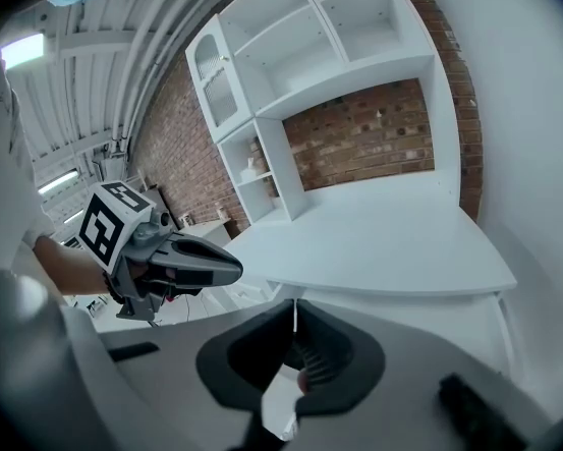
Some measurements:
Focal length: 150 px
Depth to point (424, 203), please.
453 millimetres.
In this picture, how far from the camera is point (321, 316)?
78 millimetres.
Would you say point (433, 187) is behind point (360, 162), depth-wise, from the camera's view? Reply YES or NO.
NO.
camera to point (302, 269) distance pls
424 millimetres.
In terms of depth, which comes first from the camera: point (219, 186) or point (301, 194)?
Point (301, 194).
